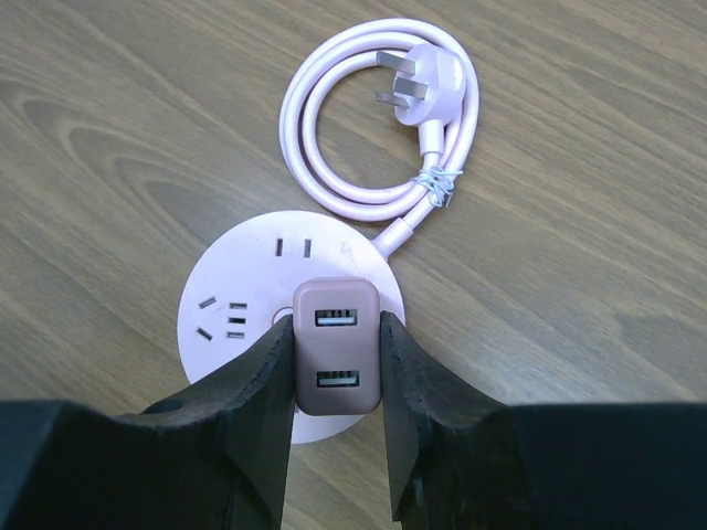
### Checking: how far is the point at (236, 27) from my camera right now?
0.239 m

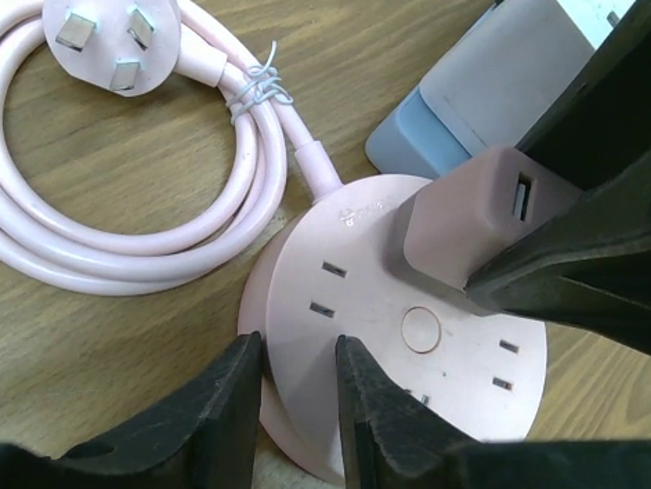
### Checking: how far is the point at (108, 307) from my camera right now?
0.156 m

